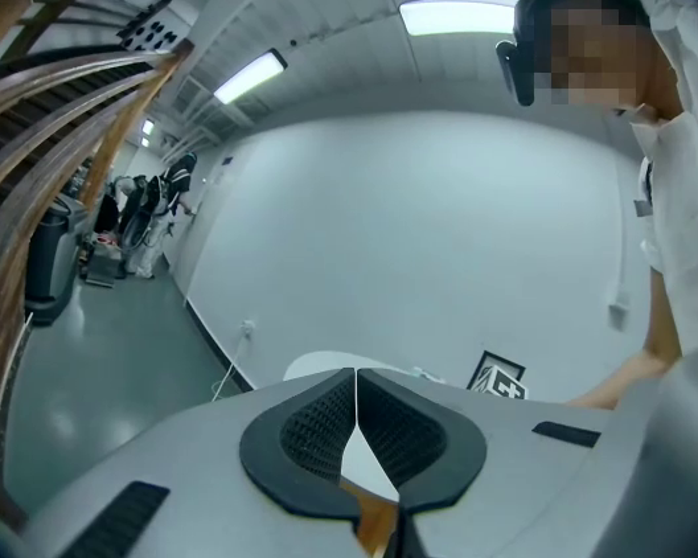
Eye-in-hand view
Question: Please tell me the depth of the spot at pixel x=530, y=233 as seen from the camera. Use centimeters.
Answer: 65.2 cm

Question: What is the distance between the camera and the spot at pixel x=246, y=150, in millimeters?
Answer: 1973 mm

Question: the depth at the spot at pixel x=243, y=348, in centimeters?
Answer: 125.0 cm

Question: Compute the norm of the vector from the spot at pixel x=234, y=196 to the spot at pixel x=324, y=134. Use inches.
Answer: 43.3 in

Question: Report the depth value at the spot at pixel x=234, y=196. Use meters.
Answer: 1.781 m

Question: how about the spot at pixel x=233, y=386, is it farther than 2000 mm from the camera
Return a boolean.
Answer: False

